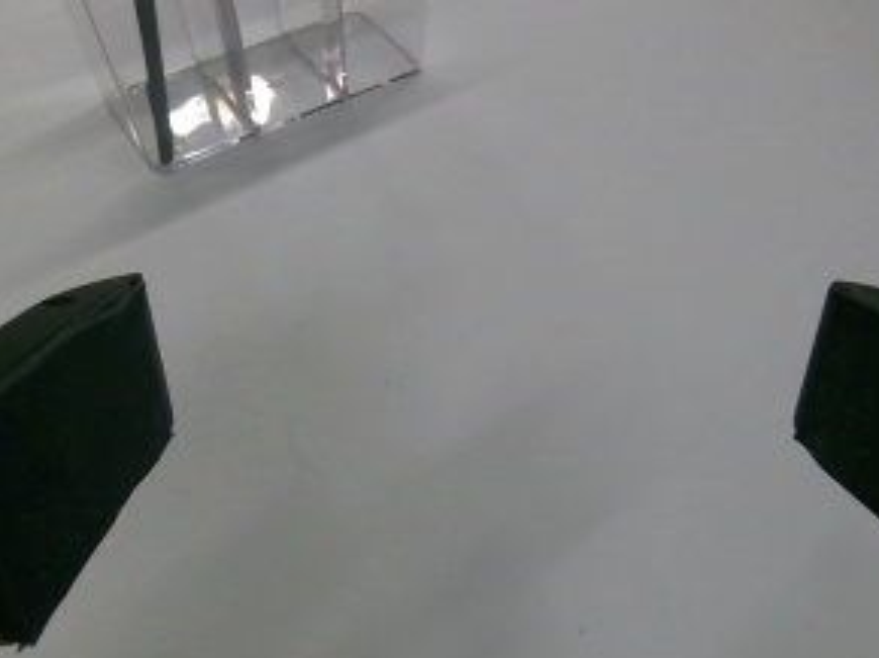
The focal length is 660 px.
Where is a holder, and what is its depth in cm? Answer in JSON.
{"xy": [216, 68], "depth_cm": 23.1}
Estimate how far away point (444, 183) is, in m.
0.256
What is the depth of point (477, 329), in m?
0.219
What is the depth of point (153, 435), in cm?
8.3
